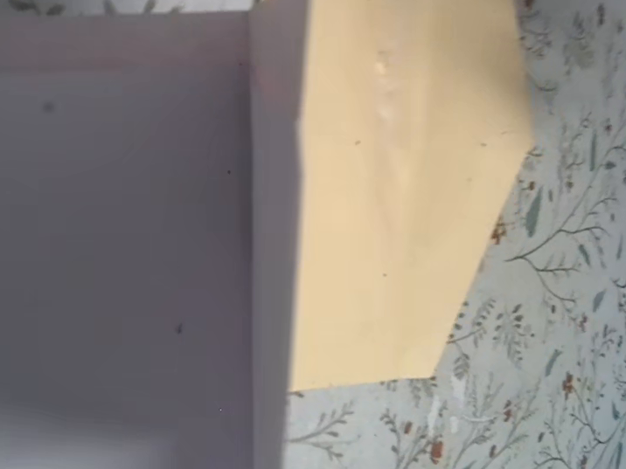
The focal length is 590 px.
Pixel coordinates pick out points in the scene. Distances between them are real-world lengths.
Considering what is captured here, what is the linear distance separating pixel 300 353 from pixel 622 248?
396 millimetres

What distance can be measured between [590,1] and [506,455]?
0.950 ft

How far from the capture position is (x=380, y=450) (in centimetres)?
26.5

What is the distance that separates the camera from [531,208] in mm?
370

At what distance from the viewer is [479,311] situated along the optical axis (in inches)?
12.85

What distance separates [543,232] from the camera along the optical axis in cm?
38.5

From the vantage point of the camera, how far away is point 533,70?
35.8 centimetres

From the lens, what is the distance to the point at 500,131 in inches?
12.94

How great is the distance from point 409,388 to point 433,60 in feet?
0.461

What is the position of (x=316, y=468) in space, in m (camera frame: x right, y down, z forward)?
(0.000, 0.083, 0.231)

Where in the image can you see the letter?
(42,264)

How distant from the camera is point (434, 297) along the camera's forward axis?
11.36 inches

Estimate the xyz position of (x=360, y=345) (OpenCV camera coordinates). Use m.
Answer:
(0.018, 0.042, 0.246)

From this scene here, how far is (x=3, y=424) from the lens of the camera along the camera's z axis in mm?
131
